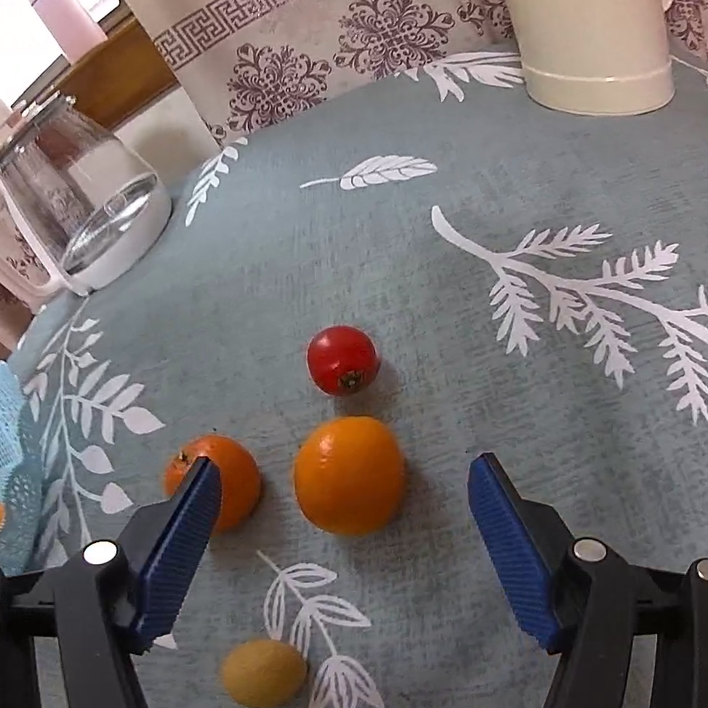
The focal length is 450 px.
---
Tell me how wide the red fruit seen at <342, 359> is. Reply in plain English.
Best guess: 3.0 centimeters.
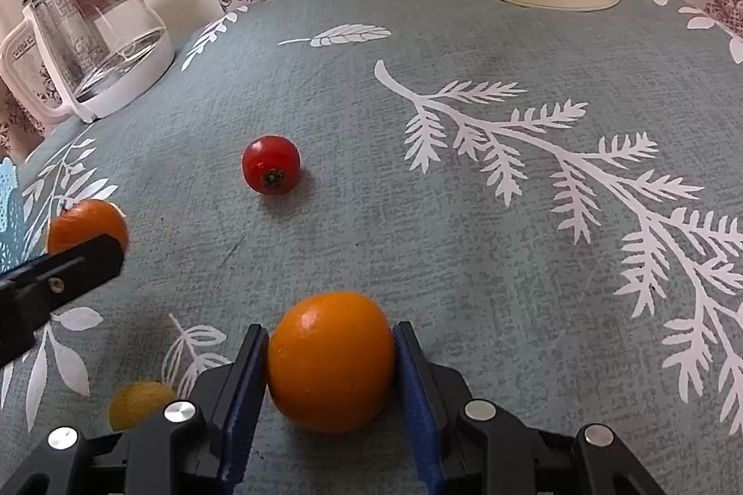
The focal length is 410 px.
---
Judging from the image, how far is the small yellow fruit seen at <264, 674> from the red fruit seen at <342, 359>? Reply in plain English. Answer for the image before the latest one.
Around 12.1 centimeters, point to point.
